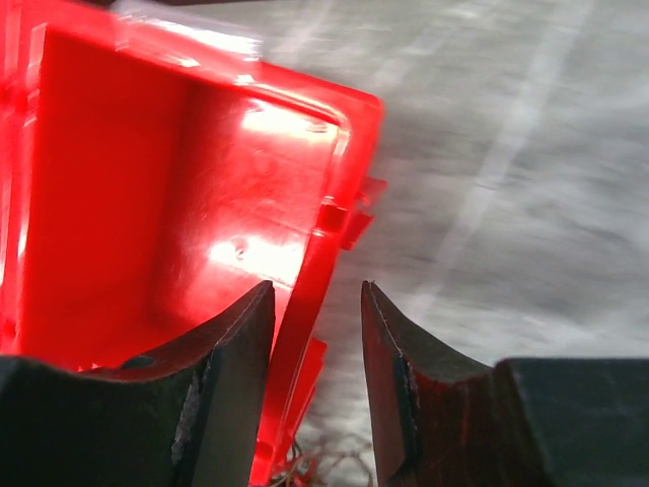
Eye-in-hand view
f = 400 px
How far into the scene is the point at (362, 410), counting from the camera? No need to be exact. It's roughly 22cm from the lens.
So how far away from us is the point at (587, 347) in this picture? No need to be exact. That's 18cm.
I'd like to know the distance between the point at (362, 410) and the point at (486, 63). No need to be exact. I'd say 18cm.
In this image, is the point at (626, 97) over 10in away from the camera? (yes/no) No
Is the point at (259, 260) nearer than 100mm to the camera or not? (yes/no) No
